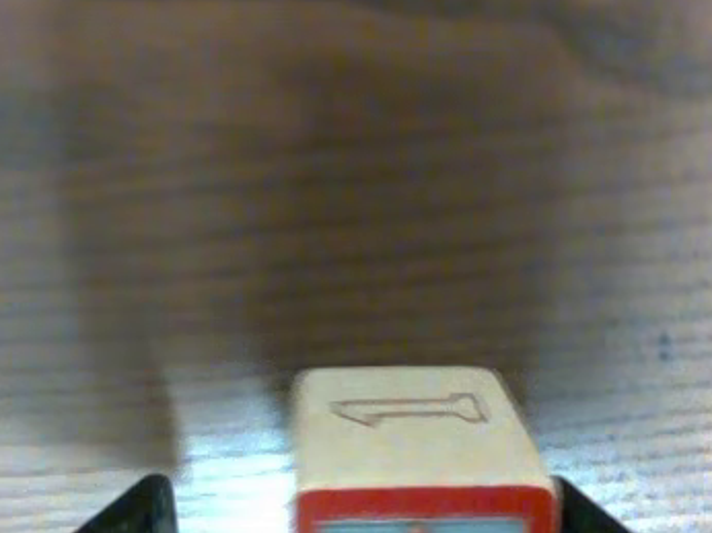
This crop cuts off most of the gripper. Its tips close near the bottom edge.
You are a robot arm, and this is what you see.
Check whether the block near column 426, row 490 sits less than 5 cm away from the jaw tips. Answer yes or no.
Yes.
